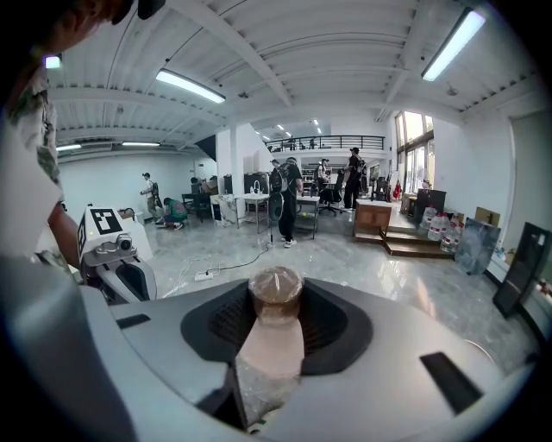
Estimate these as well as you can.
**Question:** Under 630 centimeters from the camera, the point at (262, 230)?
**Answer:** yes

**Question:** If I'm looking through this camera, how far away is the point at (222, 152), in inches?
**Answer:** around 153.6 inches

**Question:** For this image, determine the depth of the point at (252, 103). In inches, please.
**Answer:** around 99.2 inches

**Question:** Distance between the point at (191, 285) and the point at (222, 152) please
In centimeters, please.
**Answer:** around 398.5 centimeters

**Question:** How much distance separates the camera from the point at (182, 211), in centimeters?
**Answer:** around 338.8 centimeters

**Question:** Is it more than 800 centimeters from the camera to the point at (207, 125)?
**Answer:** no

